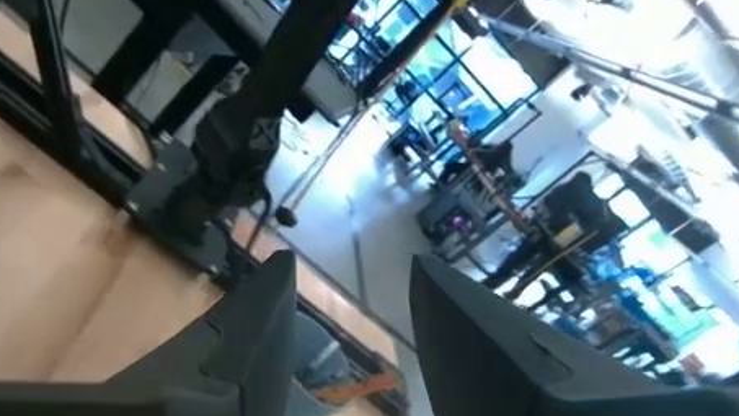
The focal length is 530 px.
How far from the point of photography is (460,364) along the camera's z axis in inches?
3.31

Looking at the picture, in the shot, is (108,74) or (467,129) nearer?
(108,74)

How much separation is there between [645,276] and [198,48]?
4.720 metres

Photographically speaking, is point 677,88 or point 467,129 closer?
point 677,88

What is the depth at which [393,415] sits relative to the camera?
0.685 metres

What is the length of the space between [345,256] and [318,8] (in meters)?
3.065

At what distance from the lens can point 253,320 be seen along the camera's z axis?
0.073 m

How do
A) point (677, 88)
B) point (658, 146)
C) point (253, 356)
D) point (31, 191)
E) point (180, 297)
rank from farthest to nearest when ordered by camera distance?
point (658, 146)
point (677, 88)
point (180, 297)
point (31, 191)
point (253, 356)

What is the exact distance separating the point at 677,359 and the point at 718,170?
5.439 feet

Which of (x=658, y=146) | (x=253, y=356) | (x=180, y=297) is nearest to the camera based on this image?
(x=253, y=356)

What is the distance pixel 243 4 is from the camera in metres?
1.044

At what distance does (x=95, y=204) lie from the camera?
1.663 feet

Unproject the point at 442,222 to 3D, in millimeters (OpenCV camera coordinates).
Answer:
(707, 143, 5330)

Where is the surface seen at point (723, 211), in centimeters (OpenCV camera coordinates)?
(300.2, 2.5, 483.1)

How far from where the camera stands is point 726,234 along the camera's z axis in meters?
4.780

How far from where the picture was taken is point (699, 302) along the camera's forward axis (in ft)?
15.578

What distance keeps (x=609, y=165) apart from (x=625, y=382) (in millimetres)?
5556

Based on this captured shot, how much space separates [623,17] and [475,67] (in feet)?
4.429

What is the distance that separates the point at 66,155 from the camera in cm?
50.1

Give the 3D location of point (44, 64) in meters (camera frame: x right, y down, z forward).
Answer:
(-0.307, -0.136, 0.463)

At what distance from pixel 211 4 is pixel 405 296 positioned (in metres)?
3.061

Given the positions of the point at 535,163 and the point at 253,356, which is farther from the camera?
the point at 535,163

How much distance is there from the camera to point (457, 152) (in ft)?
17.884
